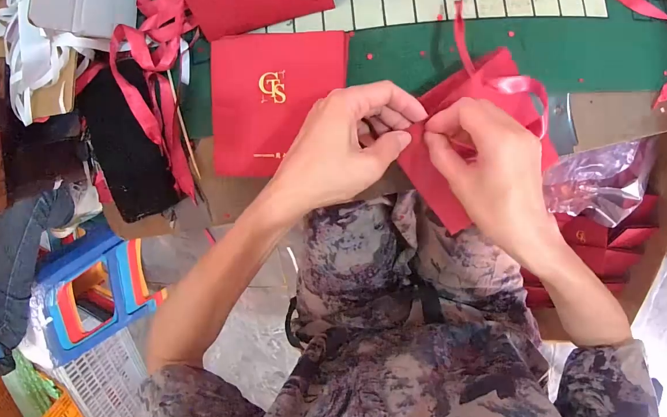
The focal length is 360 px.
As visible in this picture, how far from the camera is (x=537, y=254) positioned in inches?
9.31

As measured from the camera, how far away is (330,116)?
244mm

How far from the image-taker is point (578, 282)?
248 millimetres

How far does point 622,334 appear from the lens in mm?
264

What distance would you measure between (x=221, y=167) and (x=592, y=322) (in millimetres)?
405

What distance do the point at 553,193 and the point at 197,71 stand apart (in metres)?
0.699

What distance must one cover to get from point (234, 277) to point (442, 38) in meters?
0.289

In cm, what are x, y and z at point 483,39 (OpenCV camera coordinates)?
(14.4, -16.5, 29.8)

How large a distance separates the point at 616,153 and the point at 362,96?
0.590 meters

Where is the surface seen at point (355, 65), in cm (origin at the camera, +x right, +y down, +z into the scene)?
(1.9, -13.9, 32.9)

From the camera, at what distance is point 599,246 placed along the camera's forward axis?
673mm

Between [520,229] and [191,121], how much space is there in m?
0.357

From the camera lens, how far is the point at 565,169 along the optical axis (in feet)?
2.005

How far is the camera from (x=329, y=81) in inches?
12.44

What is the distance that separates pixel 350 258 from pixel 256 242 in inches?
8.20

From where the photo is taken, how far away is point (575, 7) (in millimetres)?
259

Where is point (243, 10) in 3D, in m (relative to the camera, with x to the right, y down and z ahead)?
(-0.098, -0.189, 0.306)

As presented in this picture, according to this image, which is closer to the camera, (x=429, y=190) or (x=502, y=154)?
(x=502, y=154)

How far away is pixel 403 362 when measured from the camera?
30.7 centimetres
